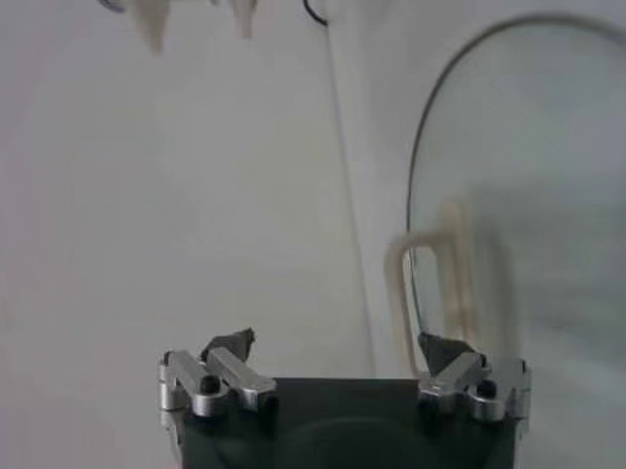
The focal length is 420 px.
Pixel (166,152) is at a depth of fifty-nine centimetres.
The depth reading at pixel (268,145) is sixty centimetres.
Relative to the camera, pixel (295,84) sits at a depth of sixty centimetres.
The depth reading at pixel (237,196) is sixty centimetres.
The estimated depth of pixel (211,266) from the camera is sixty centimetres.
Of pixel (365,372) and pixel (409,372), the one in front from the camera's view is pixel (409,372).
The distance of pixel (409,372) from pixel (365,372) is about sixteen centimetres.
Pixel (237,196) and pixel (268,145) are eight centimetres apart.
